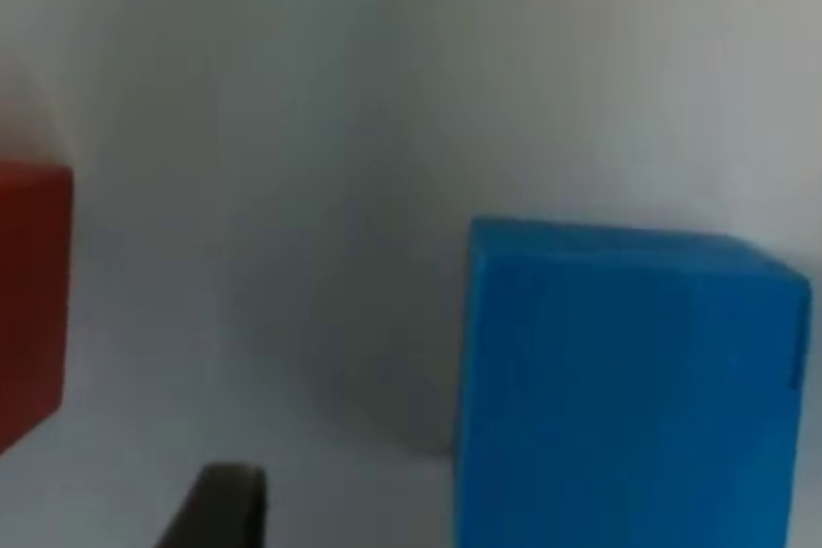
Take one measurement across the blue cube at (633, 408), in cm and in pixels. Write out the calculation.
Physical size ≈ 4.9 cm
Opposite edges: (460, 394), (798, 423)
Apparent size = √((798 − 460)² + (423 − 394)²) = 339 px
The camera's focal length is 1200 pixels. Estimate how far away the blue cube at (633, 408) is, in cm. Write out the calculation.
Depth = focal length × physical size ÷ apparent size = 1200 × 4.9 ÷ 339 = 17.3 cm
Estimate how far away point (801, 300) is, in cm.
17.8
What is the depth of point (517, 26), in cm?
22.7
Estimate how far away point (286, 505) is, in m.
0.242
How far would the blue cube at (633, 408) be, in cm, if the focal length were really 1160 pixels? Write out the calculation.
Depth = focal length × physical size ÷ apparent size = 1160 × 4.9 ÷ 339 = 16.8 cm
